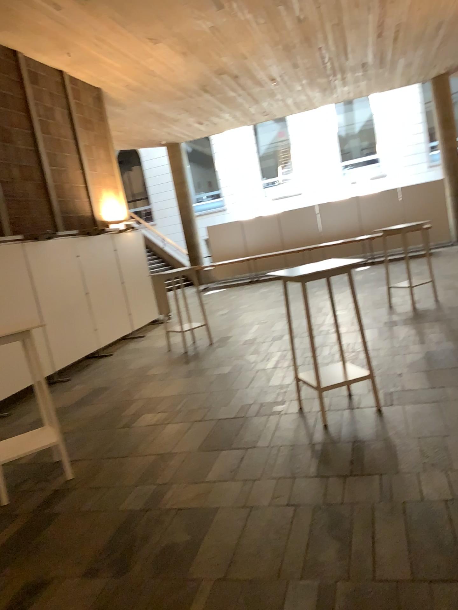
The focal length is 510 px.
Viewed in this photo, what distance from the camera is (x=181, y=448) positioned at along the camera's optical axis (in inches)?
155

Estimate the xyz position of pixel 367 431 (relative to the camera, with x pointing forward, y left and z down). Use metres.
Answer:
(3.66, -1.00, 0.96)

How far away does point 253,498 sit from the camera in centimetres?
303

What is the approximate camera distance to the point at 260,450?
366cm

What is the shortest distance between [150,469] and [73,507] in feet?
1.93

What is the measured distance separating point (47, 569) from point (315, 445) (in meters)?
1.85

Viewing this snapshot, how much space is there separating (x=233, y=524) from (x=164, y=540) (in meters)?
0.38

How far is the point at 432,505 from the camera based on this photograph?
2.64m

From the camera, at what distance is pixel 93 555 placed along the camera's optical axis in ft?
8.97

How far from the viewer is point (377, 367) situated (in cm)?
494

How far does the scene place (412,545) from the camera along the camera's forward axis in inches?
92.7

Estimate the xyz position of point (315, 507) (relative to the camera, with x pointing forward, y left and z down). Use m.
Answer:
(2.82, -0.48, 1.16)

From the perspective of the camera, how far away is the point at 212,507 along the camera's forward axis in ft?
9.85

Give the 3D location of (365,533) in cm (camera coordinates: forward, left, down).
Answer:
(250, -68, 116)

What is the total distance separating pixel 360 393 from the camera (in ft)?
14.5
